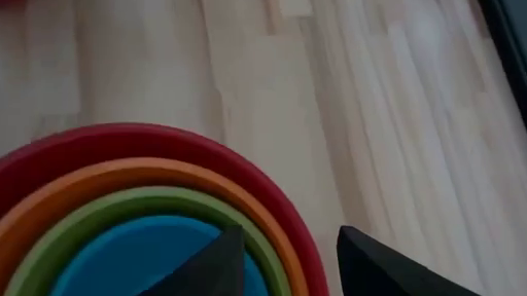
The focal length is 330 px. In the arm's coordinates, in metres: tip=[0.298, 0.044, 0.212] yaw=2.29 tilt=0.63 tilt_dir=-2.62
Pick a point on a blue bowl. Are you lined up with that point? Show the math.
Blue bowl: pixel (128, 259)
Where the gripper would land if lowered vertically: (234, 255)
Offset right in the picture ≈ -0.084 m
Offset up in the picture ≈ -0.006 m
Picture right, in the arm's axes = (cos(yaw), sin(yaw)) = (cos(2.29), sin(2.29)) = (-0.659, 0.752)
Picture up, in the arm's axes = (-sin(yaw), cos(yaw)) = (-0.752, -0.659)
Move = offset right × picture right + offset up × picture up = -0.084 × (-0.659, 0.752) + (-0.006) × (-0.752, -0.659) = (0.060, -0.059) m
Target = tip + move = (0.298, 0.044) + (0.060, -0.059) = (0.358, -0.015) m
Distance to move = √(0.060² + (-0.059)²) = 0.084 m
Lined up (within 0.02 m)? 0.084 ≥ 0.02, so no
